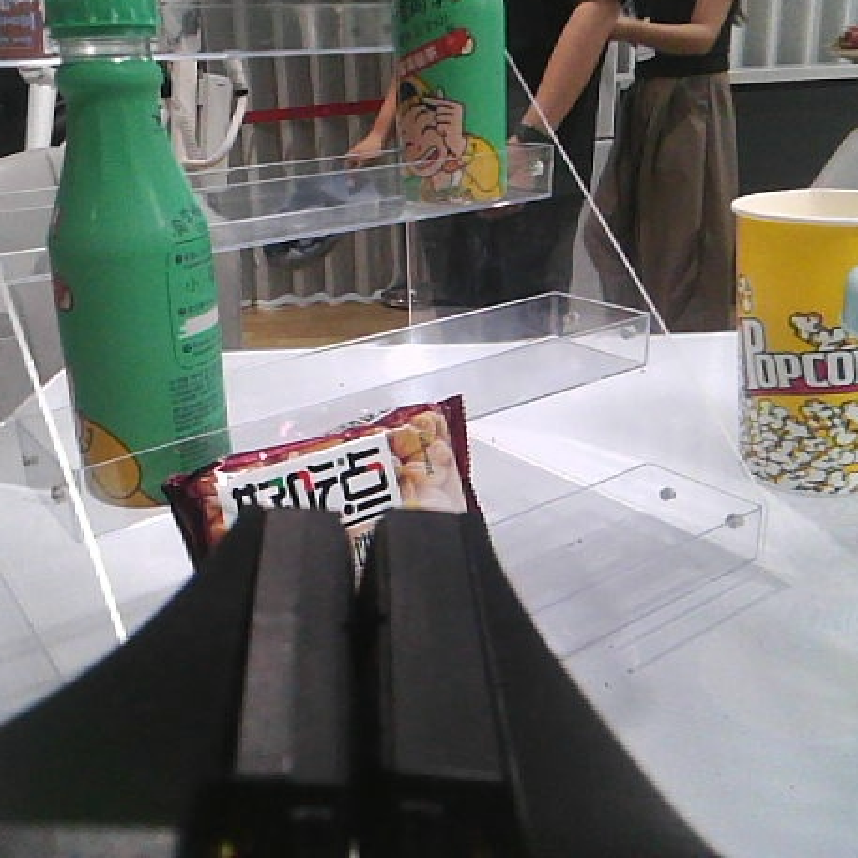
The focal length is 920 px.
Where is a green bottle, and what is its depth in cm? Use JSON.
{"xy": [128, 239], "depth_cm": 35.6}
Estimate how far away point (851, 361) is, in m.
0.544
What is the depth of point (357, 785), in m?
0.073
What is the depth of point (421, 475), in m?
0.402
